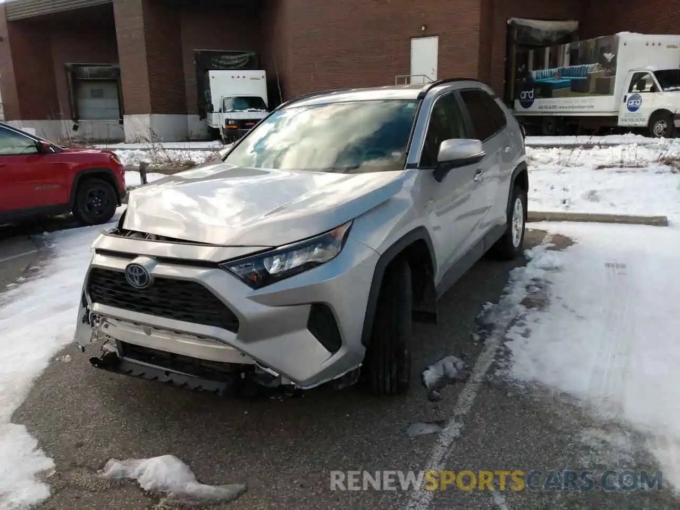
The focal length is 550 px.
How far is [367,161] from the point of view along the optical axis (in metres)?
3.69

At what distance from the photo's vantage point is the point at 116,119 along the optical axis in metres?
37.2

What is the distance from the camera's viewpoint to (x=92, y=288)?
10.2ft

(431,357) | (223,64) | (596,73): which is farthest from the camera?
(223,64)

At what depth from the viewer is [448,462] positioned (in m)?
2.72

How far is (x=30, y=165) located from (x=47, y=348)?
4.19 meters

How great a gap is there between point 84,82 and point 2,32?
505cm

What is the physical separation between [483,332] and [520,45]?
81.6 feet

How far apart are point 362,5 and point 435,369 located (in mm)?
24564

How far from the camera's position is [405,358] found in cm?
314

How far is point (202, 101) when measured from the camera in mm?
31121

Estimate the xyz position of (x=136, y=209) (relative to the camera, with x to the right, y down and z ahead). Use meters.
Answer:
(-1.16, -0.26, 3.18)

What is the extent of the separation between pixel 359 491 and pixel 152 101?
30.5 meters

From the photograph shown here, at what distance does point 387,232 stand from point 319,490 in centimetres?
134

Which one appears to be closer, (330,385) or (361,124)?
(330,385)

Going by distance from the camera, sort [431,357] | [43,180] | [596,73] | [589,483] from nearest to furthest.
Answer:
[589,483]
[431,357]
[43,180]
[596,73]

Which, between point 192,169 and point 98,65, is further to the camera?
point 98,65

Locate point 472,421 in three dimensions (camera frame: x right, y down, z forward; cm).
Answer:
(73, 92, 307)

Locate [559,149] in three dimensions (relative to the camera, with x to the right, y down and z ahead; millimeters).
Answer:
(5089, -2445, 12893)

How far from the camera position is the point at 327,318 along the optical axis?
272cm

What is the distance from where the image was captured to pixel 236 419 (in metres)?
3.18

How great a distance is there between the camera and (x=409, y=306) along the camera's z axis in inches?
124

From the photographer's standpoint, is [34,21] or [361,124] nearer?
[361,124]
